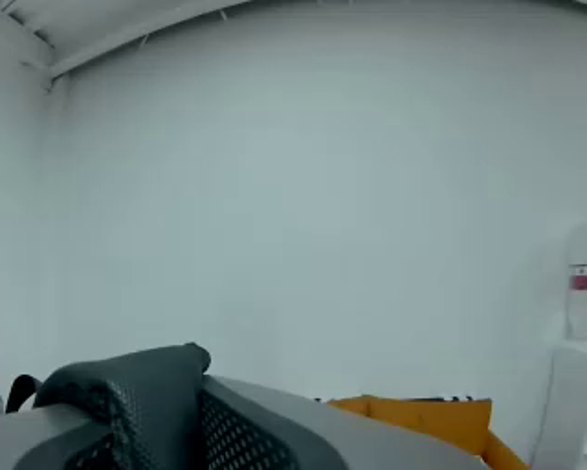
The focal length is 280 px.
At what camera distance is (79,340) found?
1225 millimetres

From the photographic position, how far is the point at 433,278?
1194mm

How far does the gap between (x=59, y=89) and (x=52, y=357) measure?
2004mm

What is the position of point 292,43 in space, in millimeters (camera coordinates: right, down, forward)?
(56, -1039, 1404)

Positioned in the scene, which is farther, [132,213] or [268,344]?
[132,213]

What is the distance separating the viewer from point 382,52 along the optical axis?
1.362 metres

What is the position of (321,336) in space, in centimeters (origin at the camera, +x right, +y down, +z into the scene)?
(13.5, 42.9, 118.3)

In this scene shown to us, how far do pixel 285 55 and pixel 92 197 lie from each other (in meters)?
1.377

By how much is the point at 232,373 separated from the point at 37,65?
2499mm

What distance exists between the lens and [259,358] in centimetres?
118.0

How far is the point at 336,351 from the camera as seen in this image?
3.843 feet

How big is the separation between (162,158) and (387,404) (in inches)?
60.65

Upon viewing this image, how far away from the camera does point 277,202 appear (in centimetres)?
128.0

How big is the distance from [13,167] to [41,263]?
2.253ft

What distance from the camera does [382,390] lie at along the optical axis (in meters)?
1.135

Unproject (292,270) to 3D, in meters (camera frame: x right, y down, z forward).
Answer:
(-0.001, 0.155, 1.232)

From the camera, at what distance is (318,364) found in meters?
1.166

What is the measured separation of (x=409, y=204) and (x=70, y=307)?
1.898 metres

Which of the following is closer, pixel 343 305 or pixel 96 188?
pixel 343 305

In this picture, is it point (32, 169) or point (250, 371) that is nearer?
point (250, 371)

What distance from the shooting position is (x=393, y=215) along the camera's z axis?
48.95 inches
